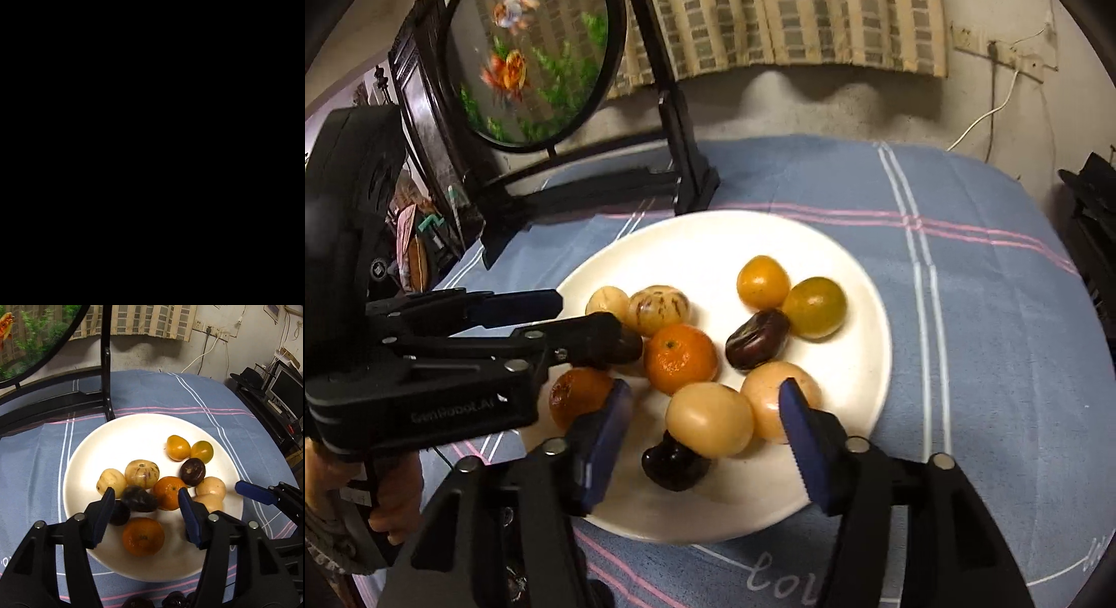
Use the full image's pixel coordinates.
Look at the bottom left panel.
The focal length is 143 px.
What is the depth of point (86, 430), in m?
0.26
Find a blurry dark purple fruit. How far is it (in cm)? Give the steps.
Position in the image: (138, 500)
Endpoints: (123, 491), (154, 511)
Size in pixels = √((154 − 123)² + (511 − 491)²) = 37 px
True size ≈ 4.0 cm
Depth = focal length × true size / size in pixels = 143 × 4.0 / 37 = 15.5 cm
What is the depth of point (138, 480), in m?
0.17
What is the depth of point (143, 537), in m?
0.12
